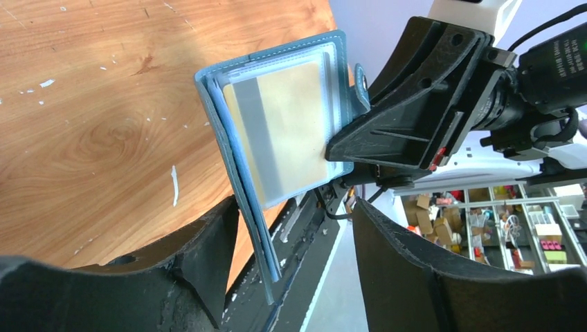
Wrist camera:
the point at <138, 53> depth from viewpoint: 23 centimetres
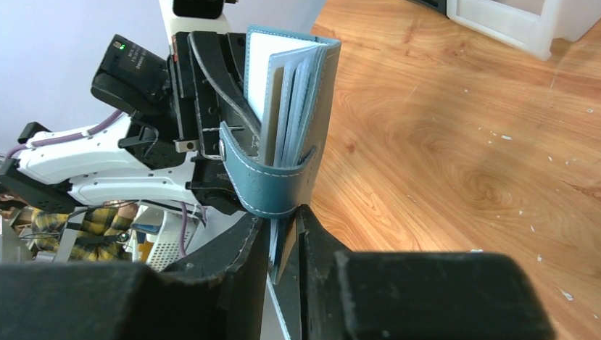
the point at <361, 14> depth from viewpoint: 52 centimetres
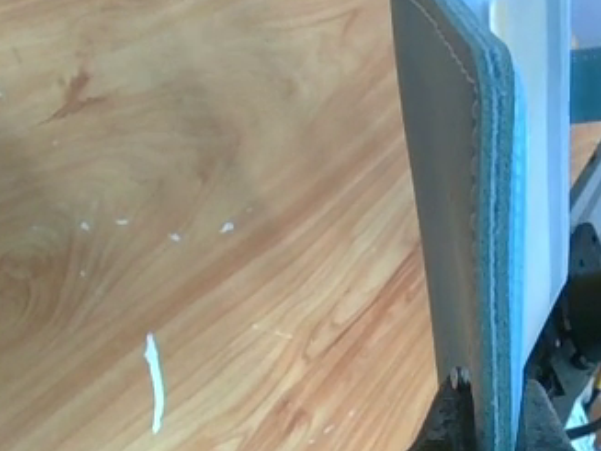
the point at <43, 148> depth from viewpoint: 28 centimetres
